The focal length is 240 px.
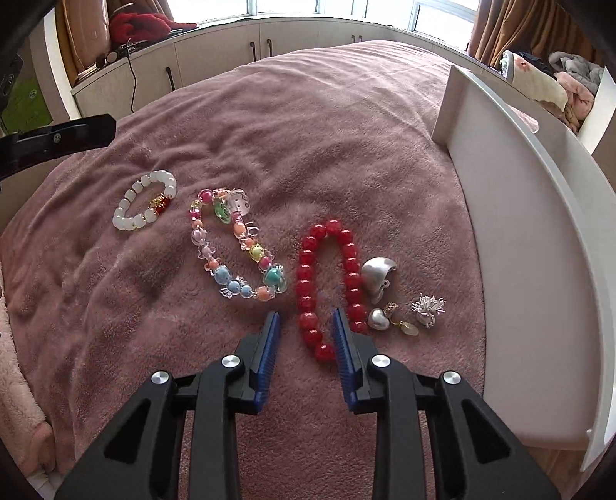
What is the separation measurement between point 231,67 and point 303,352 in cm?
98.3

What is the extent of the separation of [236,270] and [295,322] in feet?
0.15

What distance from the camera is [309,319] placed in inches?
4.67

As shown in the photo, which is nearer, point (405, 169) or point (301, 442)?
point (301, 442)

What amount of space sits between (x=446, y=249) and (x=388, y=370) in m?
0.11

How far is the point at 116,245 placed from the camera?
0.14 meters

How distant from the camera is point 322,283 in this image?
133mm

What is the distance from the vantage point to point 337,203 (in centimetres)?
15.8

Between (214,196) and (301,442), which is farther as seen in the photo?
(214,196)

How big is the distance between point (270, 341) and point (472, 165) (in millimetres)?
202

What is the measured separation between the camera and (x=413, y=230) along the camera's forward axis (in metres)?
0.15

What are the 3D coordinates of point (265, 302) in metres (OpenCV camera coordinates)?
(-0.023, 0.025, 0.126)

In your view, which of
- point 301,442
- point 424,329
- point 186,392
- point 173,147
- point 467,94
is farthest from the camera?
point 173,147

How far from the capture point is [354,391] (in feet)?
0.23

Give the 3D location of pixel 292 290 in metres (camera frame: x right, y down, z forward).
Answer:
(-0.008, 0.019, 0.130)

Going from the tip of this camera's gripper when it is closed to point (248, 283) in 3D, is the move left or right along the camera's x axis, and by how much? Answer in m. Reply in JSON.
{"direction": "left", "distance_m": 0.034}

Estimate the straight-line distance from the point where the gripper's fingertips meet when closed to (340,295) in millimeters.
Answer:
23

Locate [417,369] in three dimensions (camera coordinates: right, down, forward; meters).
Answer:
(0.060, 0.062, 0.109)

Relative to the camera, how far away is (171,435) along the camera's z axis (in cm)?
4.5

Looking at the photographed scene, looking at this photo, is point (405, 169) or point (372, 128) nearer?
point (405, 169)

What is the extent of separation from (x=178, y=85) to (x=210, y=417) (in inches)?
35.77

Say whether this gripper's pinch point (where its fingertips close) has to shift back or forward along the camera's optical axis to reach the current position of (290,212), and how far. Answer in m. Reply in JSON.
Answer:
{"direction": "forward", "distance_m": 0.026}

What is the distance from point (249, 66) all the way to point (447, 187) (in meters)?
0.36

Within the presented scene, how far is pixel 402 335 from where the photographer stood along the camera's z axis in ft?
0.39

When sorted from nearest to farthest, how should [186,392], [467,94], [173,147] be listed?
[186,392]
[467,94]
[173,147]

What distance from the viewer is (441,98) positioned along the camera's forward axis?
0.27 meters

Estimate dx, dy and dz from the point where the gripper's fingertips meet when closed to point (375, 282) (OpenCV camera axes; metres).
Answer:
(0.038, -0.021, 0.001)
